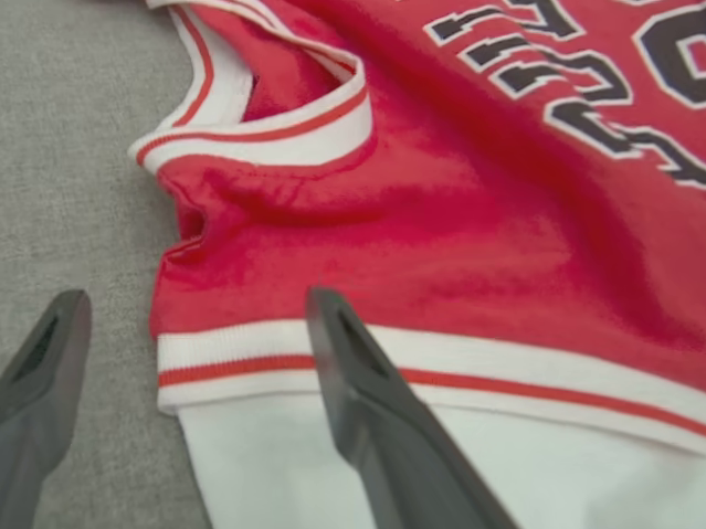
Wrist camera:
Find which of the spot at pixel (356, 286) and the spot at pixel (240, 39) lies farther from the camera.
The spot at pixel (240, 39)

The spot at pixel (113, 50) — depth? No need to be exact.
19 cm

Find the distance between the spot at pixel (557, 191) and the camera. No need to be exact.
17 cm

